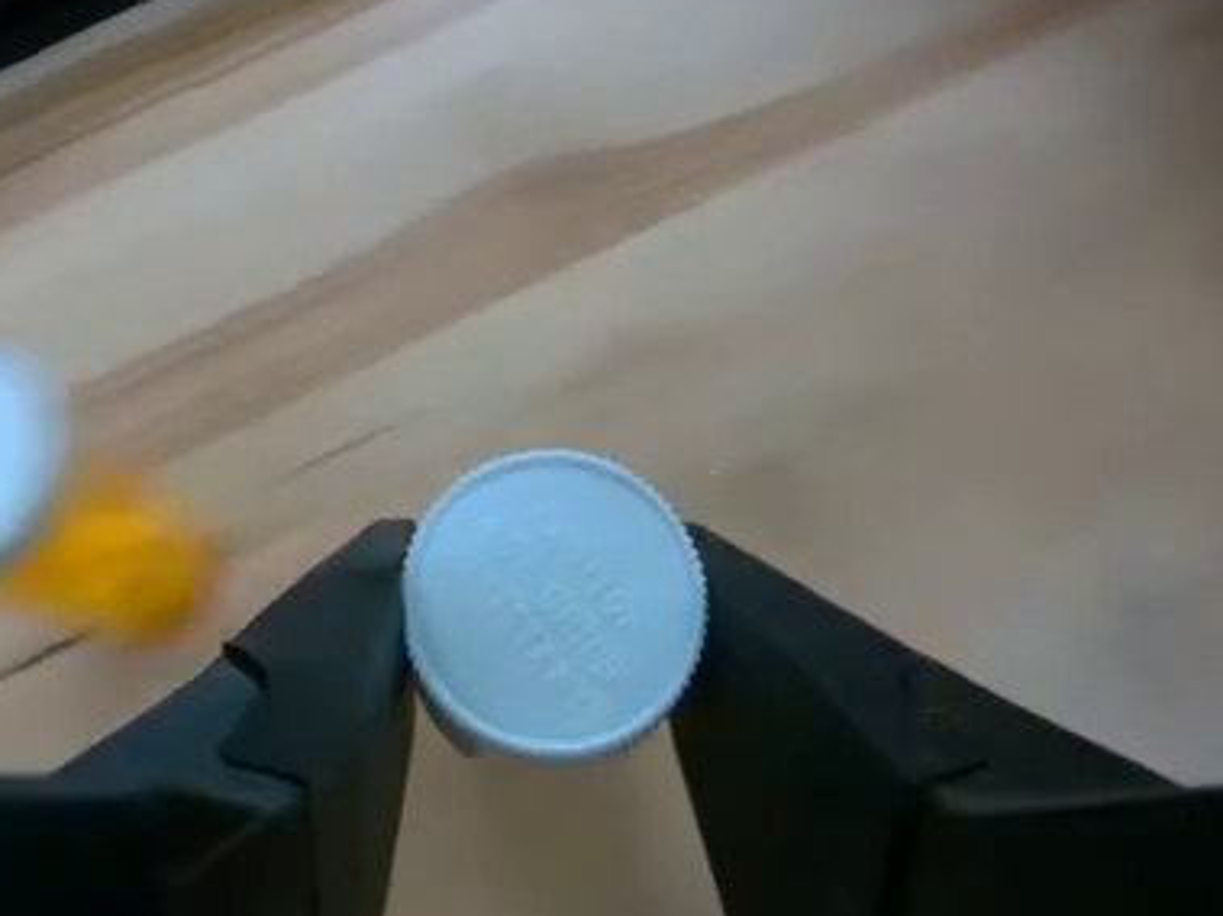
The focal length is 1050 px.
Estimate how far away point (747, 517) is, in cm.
15.7
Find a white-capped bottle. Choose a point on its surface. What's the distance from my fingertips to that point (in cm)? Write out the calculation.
Where the fingertips would meet: pixel (555, 574), depth ~ 11.0 cm
White-capped bottle: pixel (550, 604), depth ~ 9.0 cm
Forward = object depth - fingertip depth = 9.0 - 11.0 = -2.0 cm
Right of the fingertips ~ -0.2 cm
Down from the fingertips ~ -0.1 cm
Straight-line distance = sqrt(forward**2 + right**2 + down**2) = sqrt((-2.0)**2 + (-0.2)**2 + (-0.1)**2) = 2.0 cm
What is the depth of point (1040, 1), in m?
0.18
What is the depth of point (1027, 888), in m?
0.05
